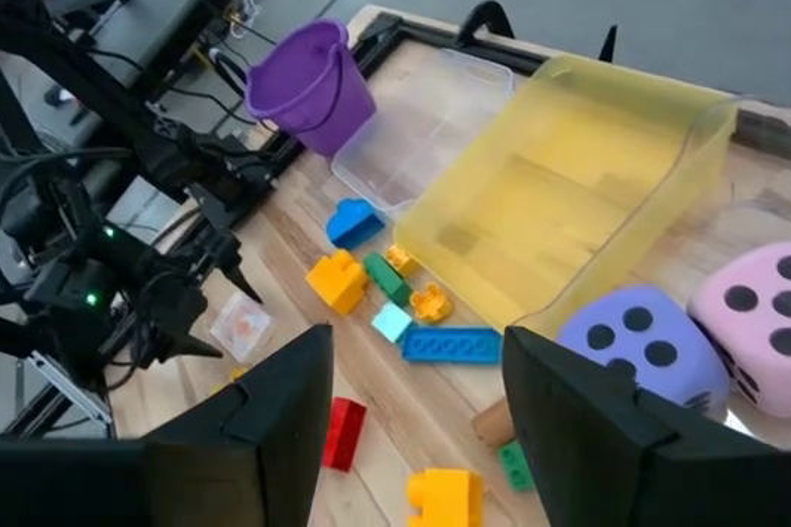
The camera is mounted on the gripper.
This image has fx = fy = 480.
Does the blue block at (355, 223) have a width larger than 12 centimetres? nope
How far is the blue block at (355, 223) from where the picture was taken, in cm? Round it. approximately 58 centimetres
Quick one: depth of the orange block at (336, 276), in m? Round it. approximately 0.55 metres
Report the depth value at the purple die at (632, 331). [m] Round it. approximately 0.31 metres
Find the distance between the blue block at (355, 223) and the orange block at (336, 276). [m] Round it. approximately 0.07 metres
